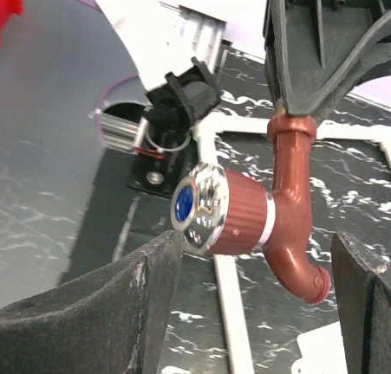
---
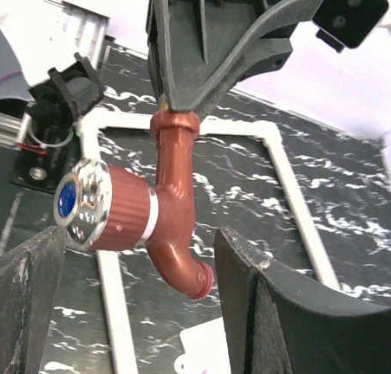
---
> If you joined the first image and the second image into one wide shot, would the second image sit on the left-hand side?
no
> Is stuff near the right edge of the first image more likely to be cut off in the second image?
no
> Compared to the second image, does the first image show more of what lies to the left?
yes
